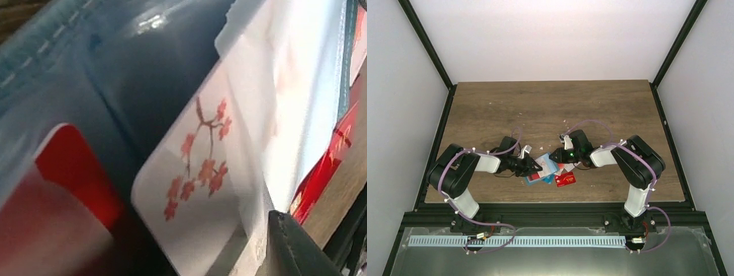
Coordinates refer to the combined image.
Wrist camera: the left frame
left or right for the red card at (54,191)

Confirmed: left.

